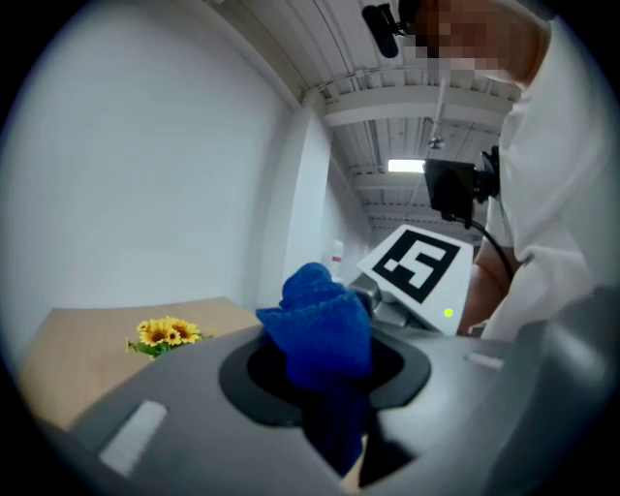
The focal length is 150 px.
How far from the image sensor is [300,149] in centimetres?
104.4

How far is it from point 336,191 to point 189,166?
1.97m

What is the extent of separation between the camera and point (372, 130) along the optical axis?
5.204 feet

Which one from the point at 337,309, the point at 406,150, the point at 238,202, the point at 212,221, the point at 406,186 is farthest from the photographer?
the point at 406,186

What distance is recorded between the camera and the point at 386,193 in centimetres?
322.6

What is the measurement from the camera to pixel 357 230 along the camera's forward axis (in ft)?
11.24

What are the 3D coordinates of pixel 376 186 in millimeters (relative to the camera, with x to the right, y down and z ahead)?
(1273, -1164, 2635)

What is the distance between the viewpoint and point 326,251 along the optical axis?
5.405ft

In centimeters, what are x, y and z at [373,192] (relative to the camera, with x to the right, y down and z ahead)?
(151.9, -131.1, 333.1)

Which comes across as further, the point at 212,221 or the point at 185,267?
the point at 212,221

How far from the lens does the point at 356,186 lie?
9.075 ft

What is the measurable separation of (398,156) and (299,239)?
221.8 centimetres

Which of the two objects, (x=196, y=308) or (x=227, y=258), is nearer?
(x=196, y=308)

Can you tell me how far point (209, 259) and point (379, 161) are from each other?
2.77 meters

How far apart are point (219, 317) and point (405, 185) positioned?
322.0cm

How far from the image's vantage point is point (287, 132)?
3.699 ft

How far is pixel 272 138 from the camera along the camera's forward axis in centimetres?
100.6

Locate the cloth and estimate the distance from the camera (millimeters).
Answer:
(319, 325), 63 millimeters
